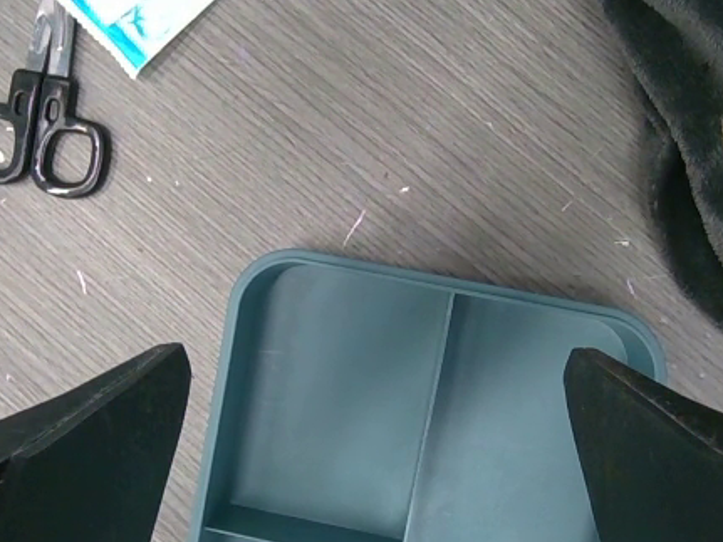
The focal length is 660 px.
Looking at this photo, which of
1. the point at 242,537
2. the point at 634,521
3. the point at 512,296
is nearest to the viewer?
the point at 634,521

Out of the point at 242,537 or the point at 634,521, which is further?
the point at 242,537

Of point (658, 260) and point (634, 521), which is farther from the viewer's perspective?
point (658, 260)

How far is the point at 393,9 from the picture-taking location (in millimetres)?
258

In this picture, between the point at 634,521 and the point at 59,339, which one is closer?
the point at 634,521

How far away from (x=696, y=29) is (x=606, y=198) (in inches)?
3.12

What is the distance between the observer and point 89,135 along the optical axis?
0.881 ft

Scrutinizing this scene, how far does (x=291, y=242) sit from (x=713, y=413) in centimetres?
18.8

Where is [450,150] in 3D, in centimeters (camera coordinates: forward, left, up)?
(25.7, -3.5, 4.7)

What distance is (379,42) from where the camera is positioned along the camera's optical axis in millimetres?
259

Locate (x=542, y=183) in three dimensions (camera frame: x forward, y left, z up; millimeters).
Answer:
(254, -70, 34)

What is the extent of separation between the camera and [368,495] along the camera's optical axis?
0.26m

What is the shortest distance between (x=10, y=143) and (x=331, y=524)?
0.20 metres

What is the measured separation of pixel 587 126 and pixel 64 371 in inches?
9.15

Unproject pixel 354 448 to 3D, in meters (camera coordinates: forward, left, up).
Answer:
(0.262, 0.002, -0.071)

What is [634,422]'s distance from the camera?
0.11m

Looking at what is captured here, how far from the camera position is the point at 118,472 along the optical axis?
114 mm

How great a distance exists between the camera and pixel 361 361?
0.26 meters

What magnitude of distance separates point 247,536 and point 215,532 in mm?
17

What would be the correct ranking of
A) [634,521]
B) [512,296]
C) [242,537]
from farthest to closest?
[242,537] → [512,296] → [634,521]

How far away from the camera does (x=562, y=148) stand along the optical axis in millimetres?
253

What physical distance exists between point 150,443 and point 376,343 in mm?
139

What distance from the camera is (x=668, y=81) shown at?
212 millimetres
